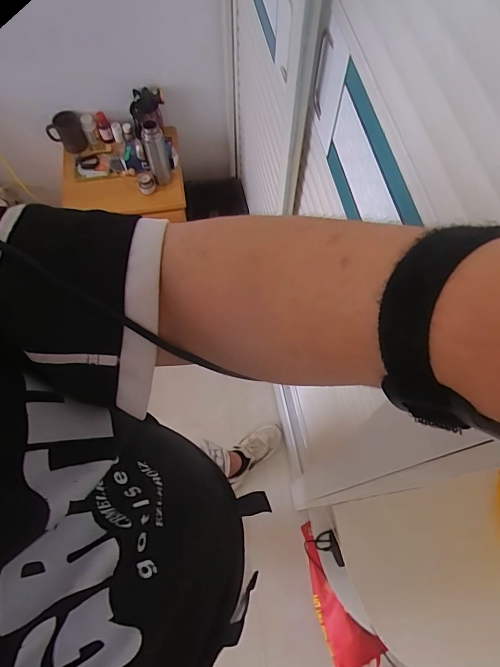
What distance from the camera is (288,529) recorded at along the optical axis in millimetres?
1397

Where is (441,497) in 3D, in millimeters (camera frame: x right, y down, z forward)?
(412, 353, 899)

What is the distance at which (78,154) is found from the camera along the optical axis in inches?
59.45

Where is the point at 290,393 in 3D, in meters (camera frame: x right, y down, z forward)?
(0.149, 0.219, 1.536)

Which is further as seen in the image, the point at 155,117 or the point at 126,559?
the point at 155,117

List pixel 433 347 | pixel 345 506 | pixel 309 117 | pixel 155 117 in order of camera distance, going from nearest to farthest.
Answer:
pixel 433 347 → pixel 309 117 → pixel 345 506 → pixel 155 117

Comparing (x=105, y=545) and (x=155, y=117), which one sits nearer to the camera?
(x=105, y=545)

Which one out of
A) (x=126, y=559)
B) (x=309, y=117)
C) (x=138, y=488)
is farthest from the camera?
(x=309, y=117)

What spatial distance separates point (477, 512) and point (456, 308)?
0.900m

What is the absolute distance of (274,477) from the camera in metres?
1.469

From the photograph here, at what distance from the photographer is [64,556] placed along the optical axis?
28.2cm

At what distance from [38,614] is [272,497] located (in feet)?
4.232

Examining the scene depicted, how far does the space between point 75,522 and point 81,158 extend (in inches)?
59.23

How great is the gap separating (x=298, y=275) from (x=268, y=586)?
4.888 feet

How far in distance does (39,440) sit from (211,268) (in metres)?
0.166

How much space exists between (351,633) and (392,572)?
0.491 m

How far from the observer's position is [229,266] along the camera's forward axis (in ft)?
0.718

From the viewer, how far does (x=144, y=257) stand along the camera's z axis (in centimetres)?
25.3

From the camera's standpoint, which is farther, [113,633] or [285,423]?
[285,423]

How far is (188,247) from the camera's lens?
0.807ft

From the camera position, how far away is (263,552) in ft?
4.612

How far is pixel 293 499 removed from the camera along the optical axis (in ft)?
4.742

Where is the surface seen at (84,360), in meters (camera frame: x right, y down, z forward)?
(-0.104, 0.017, 0.262)
